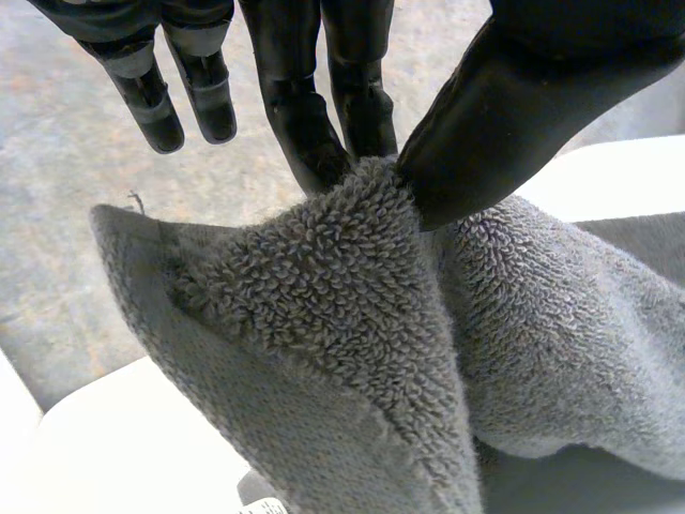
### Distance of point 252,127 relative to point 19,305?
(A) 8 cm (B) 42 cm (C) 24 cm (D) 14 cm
(B)

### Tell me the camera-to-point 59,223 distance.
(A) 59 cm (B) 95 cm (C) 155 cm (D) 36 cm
(A)

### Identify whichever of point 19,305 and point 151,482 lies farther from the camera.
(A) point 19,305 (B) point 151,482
(A)

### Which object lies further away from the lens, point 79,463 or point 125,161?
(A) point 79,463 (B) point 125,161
(B)

